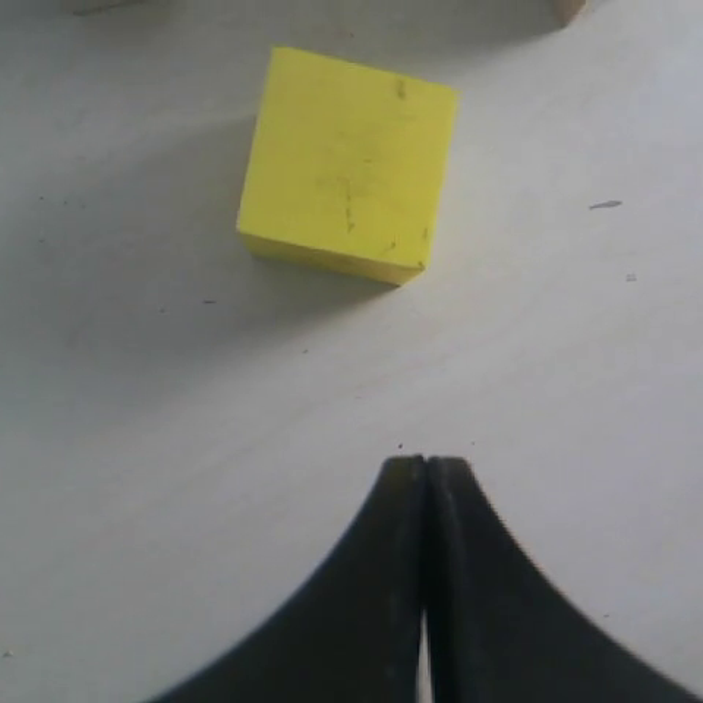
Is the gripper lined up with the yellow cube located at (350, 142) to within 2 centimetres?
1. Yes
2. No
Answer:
2
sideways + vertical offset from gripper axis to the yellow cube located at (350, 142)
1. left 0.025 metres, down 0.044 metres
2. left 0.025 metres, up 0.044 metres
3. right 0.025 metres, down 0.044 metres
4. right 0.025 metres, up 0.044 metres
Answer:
2
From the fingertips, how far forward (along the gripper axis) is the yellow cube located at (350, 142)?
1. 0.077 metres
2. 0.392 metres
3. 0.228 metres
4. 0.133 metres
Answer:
4
